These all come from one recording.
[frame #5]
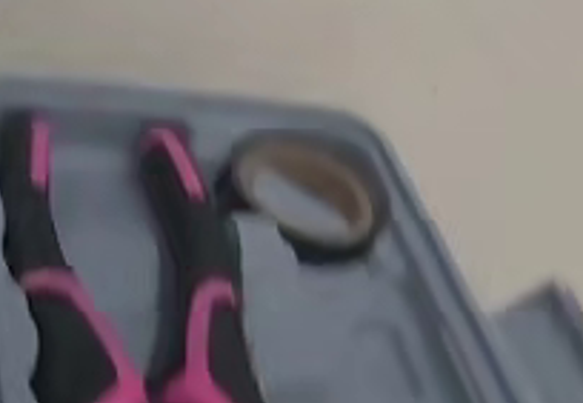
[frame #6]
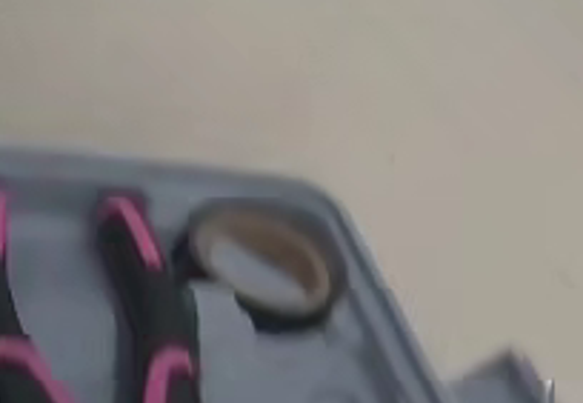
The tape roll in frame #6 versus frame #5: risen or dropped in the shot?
dropped
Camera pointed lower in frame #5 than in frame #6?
yes
